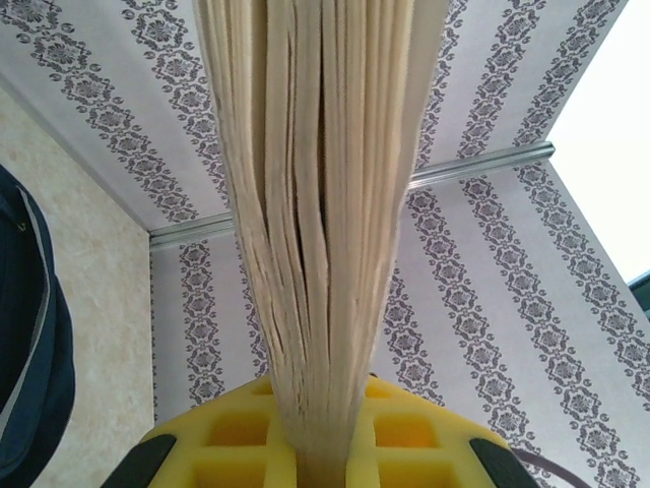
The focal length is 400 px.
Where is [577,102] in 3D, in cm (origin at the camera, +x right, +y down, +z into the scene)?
(55.0, -30.8, 83.9)

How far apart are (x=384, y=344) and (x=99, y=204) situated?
22.75 inches

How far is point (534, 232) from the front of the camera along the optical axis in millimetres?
863

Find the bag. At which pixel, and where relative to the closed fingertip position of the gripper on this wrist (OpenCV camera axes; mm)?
(25, 356), offset (-216, 46, 197)

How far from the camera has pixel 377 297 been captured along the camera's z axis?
2.45 inches

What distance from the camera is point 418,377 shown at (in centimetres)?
75.6

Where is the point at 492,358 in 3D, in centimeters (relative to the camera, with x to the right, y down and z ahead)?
(33.2, 21.2, 76.0)

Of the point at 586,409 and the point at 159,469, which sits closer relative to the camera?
the point at 159,469

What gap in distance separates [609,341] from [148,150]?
930 mm

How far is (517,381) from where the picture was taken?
0.739 meters

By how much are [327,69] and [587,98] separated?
3.282 feet

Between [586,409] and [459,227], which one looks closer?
[586,409]

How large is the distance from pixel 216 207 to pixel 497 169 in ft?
2.160

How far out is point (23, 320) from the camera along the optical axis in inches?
11.84

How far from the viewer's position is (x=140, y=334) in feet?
2.335

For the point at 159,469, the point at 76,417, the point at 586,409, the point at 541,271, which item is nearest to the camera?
the point at 159,469

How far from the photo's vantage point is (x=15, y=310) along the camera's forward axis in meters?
0.296

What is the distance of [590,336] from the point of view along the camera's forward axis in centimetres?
76.5
